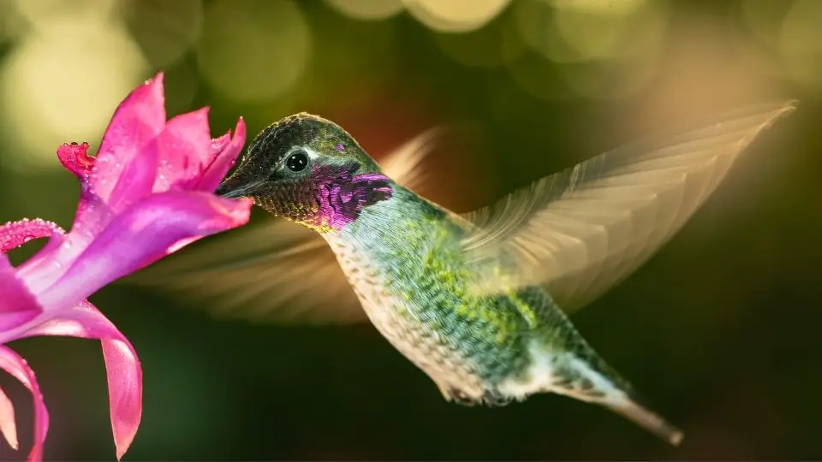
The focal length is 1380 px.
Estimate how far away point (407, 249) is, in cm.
26.0
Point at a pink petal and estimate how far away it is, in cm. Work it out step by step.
Pixel: (144, 240)
Edges: (38, 295), (247, 199)
Span in pixels = √((247 - 38)² + (295 - 199)²) = 230 px
Physical span ≈ 3.4 cm
Distance = focal length × physical span / span in pixels = 1380 × 3.4 / 230 = 20.4 cm
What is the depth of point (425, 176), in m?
0.299
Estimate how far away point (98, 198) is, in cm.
20.8
